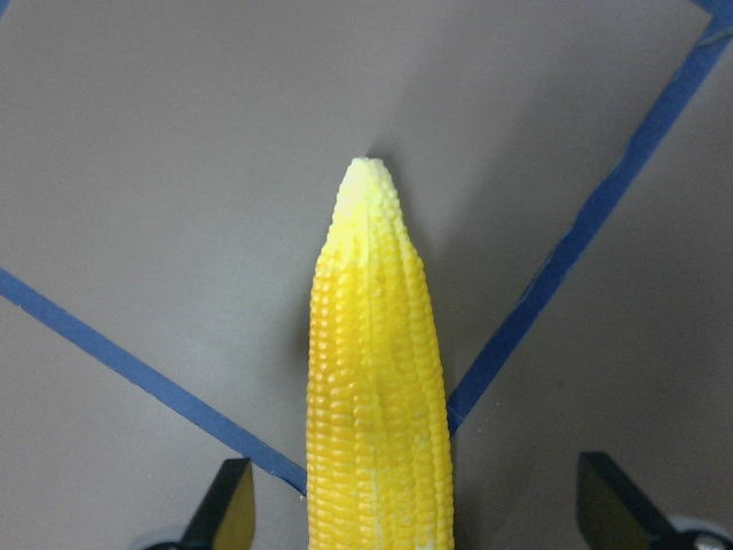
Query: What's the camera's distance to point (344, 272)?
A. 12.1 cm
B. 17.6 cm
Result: B. 17.6 cm
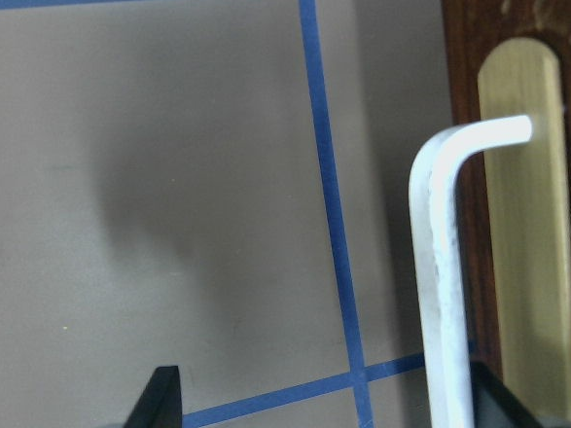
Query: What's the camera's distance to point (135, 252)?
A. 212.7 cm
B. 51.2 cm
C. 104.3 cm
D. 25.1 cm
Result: D. 25.1 cm
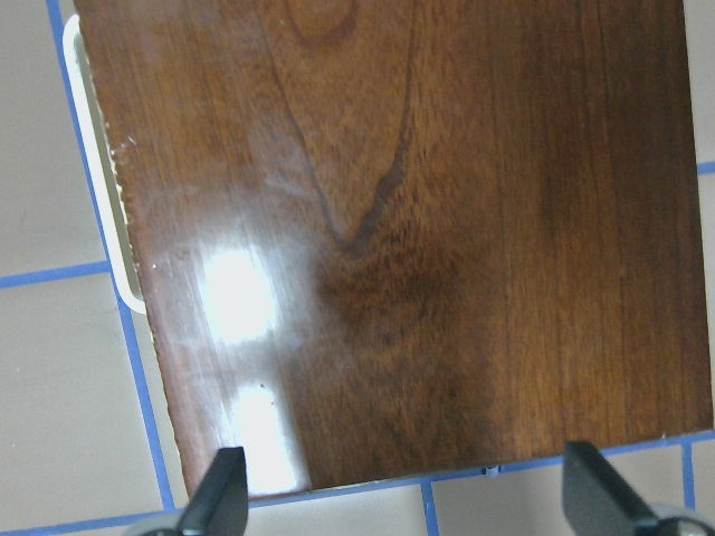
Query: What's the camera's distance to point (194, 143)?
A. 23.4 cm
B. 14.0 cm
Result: A. 23.4 cm
